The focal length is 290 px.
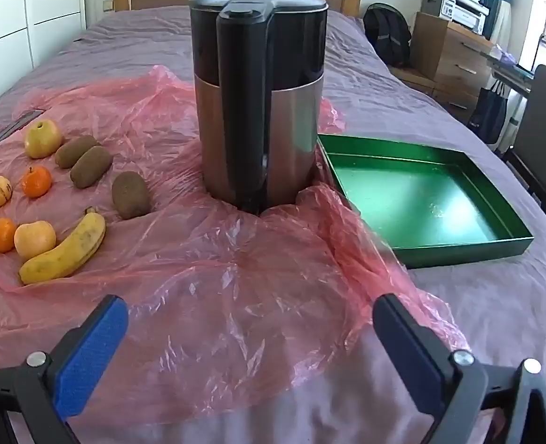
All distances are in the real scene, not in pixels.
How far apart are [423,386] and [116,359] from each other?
204 millimetres

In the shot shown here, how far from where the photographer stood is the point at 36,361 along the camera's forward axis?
57 mm

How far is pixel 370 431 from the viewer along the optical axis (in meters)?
0.169

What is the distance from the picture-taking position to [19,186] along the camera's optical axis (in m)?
0.308

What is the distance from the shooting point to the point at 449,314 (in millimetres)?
226

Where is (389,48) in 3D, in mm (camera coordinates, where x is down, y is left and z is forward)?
(-1043, -737, 1440)

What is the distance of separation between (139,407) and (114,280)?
4.52 inches

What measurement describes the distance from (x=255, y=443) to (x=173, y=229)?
0.209 metres

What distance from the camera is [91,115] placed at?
0.420 meters

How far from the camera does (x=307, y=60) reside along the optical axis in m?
0.225

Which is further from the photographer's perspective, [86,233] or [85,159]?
[85,159]

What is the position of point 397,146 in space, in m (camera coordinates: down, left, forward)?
(-0.119, -0.202, 0.427)

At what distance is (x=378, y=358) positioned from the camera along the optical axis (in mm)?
204

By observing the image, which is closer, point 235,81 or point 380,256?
point 235,81

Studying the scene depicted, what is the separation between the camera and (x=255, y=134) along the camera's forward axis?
20.2cm

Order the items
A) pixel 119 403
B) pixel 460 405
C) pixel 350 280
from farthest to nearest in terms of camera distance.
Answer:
pixel 350 280, pixel 119 403, pixel 460 405

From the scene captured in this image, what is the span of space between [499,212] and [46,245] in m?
0.619

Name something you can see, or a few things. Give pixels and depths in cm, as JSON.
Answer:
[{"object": "empty green tray", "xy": [471, 246], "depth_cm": 27.0}]
